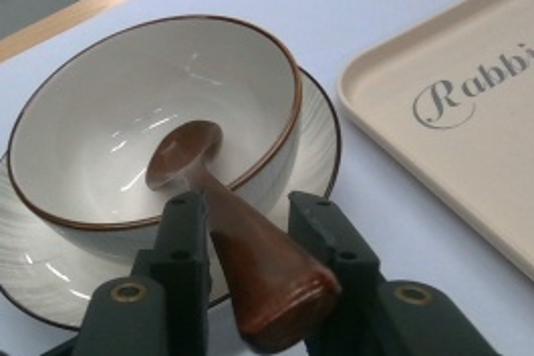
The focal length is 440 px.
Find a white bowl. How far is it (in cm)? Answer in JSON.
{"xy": [184, 69], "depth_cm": 20.4}
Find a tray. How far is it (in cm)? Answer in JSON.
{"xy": [494, 97], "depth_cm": 22.0}
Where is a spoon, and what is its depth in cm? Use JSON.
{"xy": [285, 286], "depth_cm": 8.1}
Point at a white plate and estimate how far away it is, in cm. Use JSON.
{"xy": [47, 274], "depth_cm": 20.1}
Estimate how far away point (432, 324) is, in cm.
6.7
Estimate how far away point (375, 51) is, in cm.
24.6
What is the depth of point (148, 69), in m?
0.206
